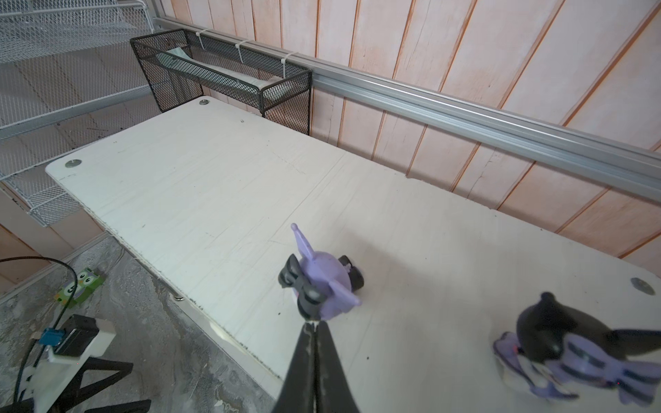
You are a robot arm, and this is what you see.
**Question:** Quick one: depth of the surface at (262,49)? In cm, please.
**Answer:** approximately 40.2 cm

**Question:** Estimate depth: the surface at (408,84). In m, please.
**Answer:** approximately 0.326 m

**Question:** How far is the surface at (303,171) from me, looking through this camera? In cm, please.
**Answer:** approximately 23.8 cm

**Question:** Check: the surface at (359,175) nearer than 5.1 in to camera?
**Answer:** nope

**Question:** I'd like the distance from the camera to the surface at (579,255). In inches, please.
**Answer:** approximately 7.2 in

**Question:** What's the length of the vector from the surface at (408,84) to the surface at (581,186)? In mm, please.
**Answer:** approximately 247 mm

